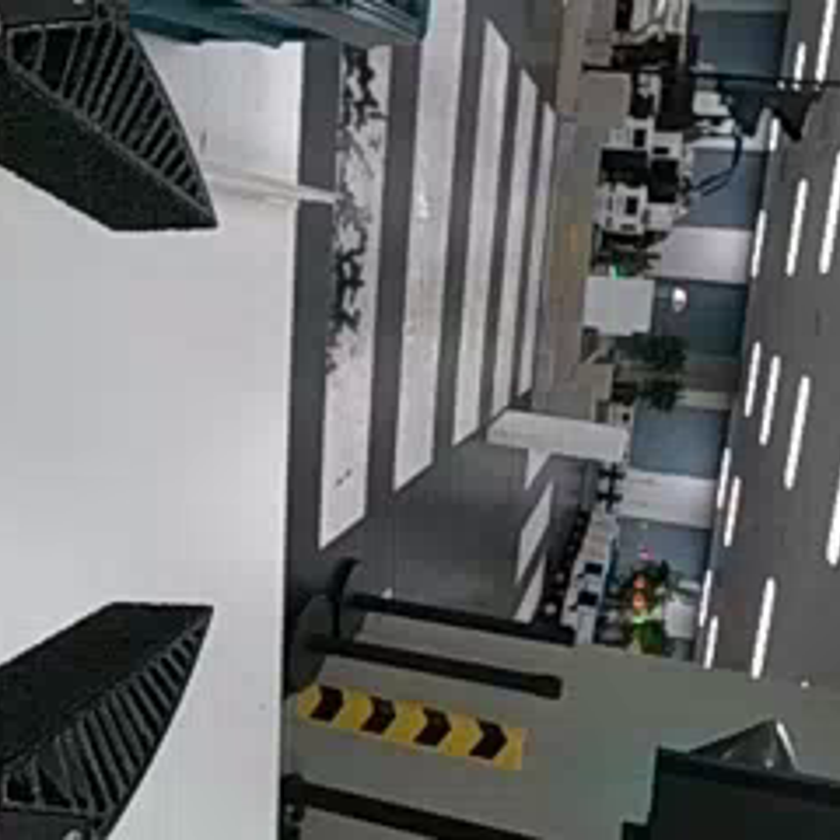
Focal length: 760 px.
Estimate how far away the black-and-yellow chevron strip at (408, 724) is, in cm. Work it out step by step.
True span ≈ 77.5 cm
Edges: (299, 697), (523, 753)
Span in the image = √((523 − 299)² + (753 − 697)²) = 231 px
Distance from the camera = focal length × true span / span in the image = 760 × 77.5 / 231 = 255.0 cm
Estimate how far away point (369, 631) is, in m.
3.146
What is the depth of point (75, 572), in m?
0.449
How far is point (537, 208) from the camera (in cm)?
576.3
